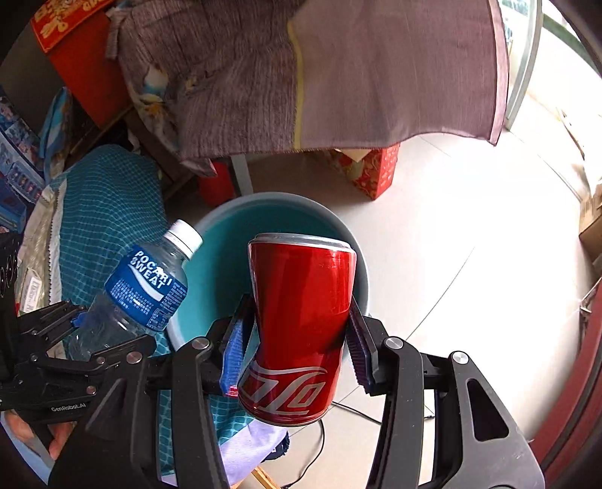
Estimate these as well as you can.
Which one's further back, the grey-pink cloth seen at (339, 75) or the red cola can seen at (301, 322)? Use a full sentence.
Between the red cola can seen at (301, 322) and the grey-pink cloth seen at (339, 75), the one that lies farther from the camera is the grey-pink cloth.

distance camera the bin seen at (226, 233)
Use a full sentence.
The camera sees the bin seen at (226, 233) at a depth of 29.6 cm.

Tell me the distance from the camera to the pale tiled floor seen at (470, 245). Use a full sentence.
Seen from the camera, the pale tiled floor seen at (470, 245) lies at a depth of 61.4 cm.

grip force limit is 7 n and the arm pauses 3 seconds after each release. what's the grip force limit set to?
7 n

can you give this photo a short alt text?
a black gripper holds a red can upside down above a round tub on a tiled floor.

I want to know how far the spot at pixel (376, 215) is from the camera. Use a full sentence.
The spot at pixel (376, 215) sits 72.2 cm from the camera.

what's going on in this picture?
two black grippers are in a cluttered room, one holding a drink can over a teal basin and the other by a plastic bottle with a blue label, with cloths hanging and lying around.

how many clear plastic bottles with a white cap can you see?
there's just one.

